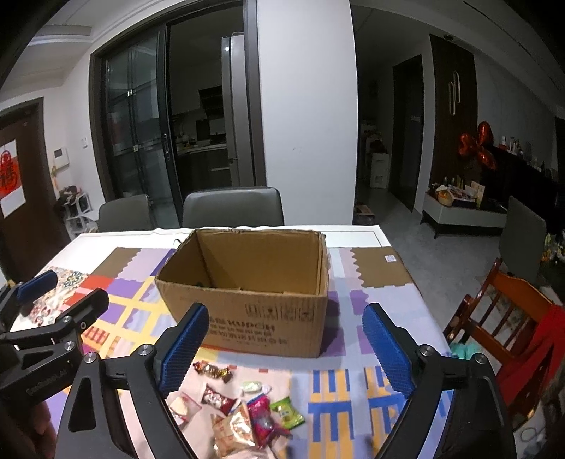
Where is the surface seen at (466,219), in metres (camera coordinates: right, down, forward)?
(1.932, -0.253, 1.727)

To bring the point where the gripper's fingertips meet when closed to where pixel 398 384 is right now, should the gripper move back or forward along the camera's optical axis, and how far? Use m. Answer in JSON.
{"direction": "back", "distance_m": 0.065}

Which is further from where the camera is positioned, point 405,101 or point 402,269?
point 405,101

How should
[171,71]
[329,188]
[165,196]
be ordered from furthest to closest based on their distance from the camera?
[171,71] > [165,196] > [329,188]

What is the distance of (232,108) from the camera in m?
1.332

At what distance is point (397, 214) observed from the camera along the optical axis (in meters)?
2.420

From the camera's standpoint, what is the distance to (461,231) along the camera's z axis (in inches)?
75.31

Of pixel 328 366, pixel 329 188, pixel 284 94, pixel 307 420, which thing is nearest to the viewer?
pixel 307 420

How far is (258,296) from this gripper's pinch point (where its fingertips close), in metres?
0.111

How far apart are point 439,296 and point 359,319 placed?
1.351 metres

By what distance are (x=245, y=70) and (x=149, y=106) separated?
0.807 metres

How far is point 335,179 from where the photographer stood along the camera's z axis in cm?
135.1

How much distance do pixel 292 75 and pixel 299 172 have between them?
0.631 metres

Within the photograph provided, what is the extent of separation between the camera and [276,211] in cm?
71.9

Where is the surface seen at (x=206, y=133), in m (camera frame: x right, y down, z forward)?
(-1.376, -1.900, 3.267)

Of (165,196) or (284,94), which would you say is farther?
(165,196)

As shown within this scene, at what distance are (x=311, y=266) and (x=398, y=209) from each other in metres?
2.664

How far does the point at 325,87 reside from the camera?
1.036 metres

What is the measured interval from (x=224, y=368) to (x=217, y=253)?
8.11 inches

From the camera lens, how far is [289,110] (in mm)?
1131

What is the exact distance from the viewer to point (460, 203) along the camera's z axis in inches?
66.21

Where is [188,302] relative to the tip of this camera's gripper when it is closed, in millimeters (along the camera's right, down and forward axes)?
(-130, 43, 132)

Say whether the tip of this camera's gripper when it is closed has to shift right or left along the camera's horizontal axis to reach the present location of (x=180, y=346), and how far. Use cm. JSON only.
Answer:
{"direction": "left", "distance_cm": 4.4}

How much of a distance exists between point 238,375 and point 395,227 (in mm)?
2263

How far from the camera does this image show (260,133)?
47.88 inches

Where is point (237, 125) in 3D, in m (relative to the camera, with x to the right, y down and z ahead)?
(-0.345, -0.833, 1.364)
